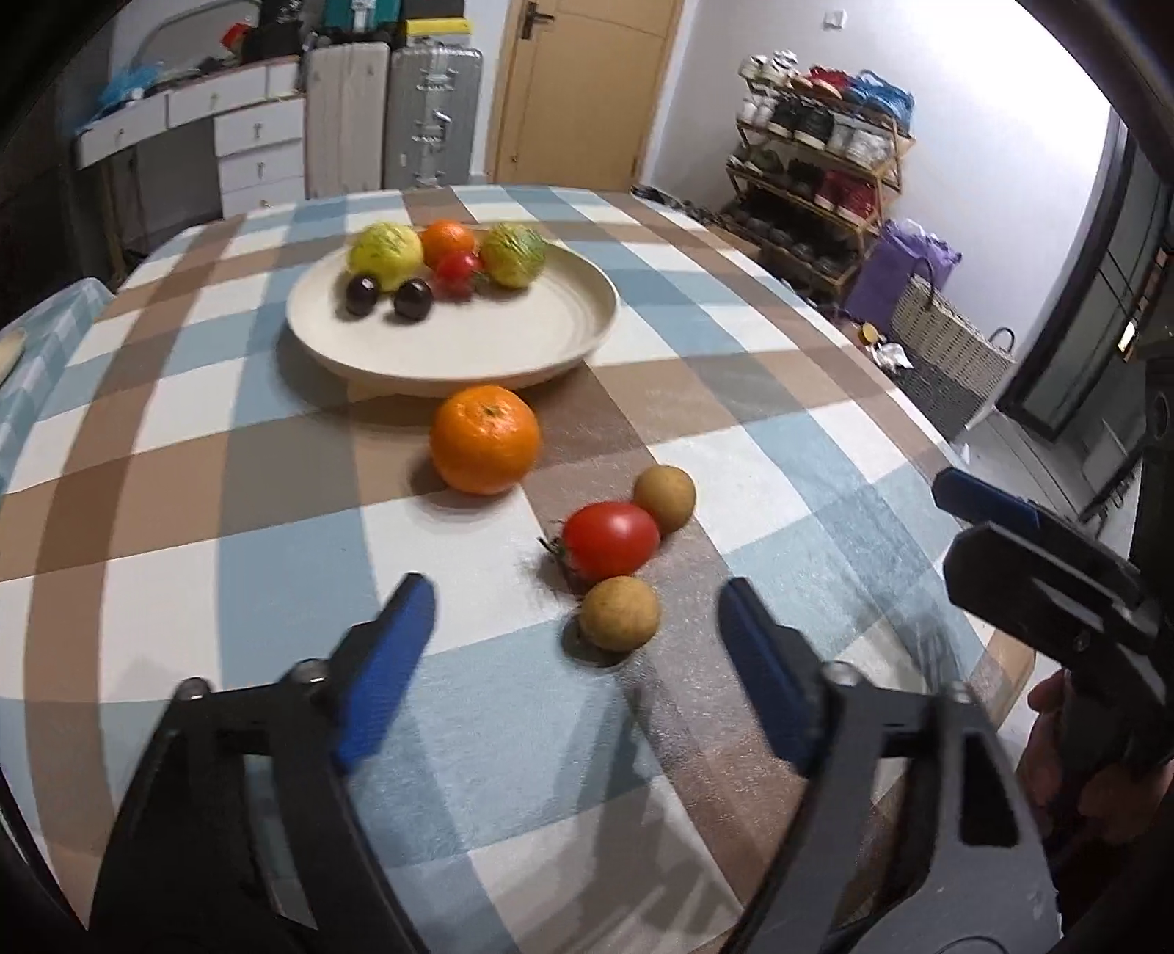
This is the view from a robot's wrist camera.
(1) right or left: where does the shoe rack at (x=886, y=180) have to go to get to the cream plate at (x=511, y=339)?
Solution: left
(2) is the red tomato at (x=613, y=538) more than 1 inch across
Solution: yep
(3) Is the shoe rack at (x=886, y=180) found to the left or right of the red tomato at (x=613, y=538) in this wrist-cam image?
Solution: right
